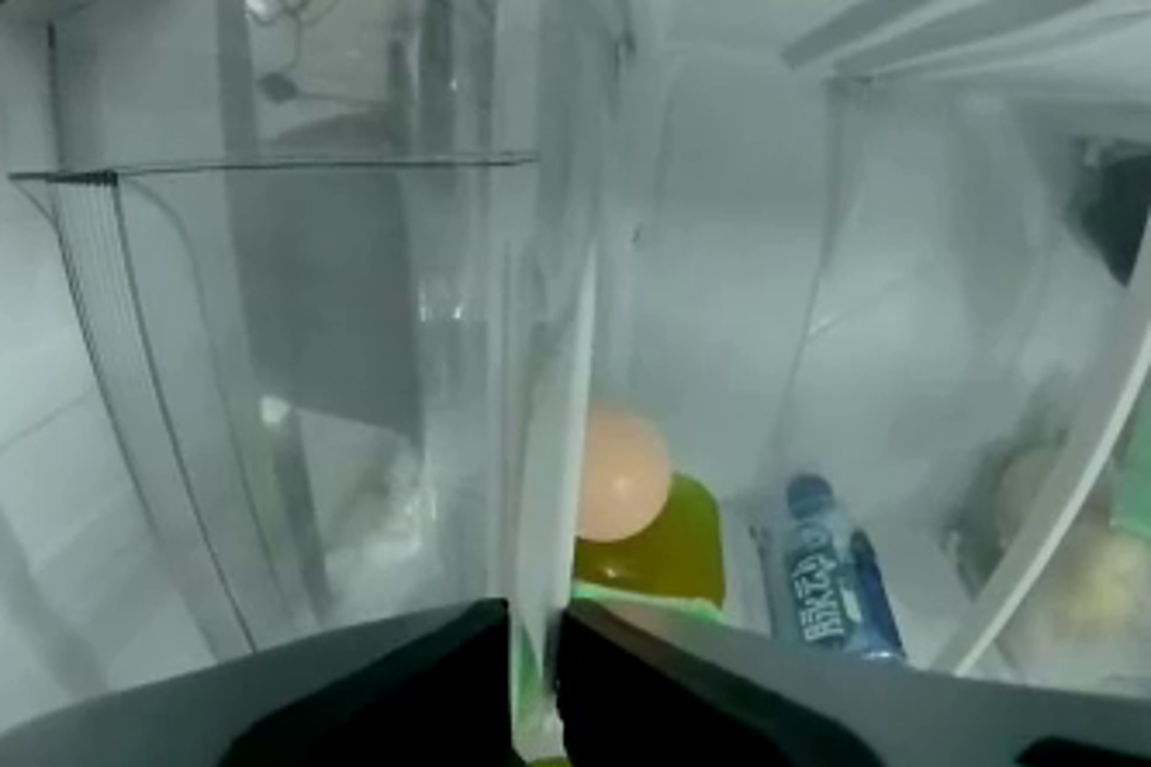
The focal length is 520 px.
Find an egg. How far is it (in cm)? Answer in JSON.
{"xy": [630, 461], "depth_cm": 14.2}
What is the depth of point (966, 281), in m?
0.345
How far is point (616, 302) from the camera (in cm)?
40.3
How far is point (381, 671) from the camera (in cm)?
5.8
